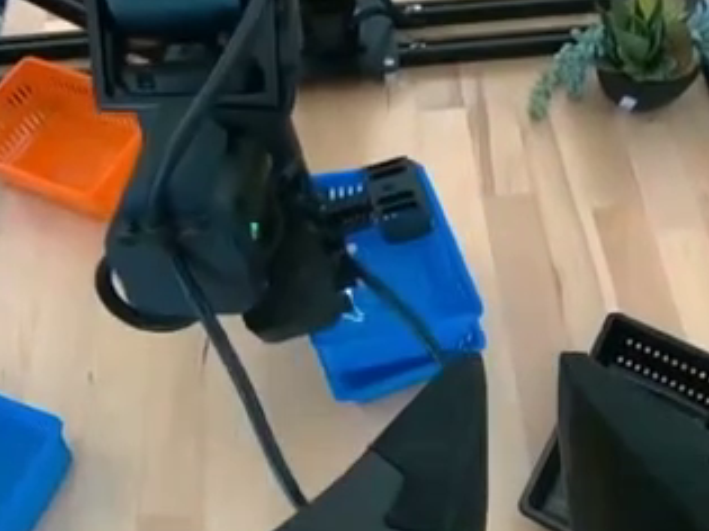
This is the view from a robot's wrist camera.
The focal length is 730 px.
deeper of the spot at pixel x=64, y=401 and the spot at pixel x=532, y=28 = spot at pixel x=532, y=28
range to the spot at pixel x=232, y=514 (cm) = 53
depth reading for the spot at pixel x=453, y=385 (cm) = 9
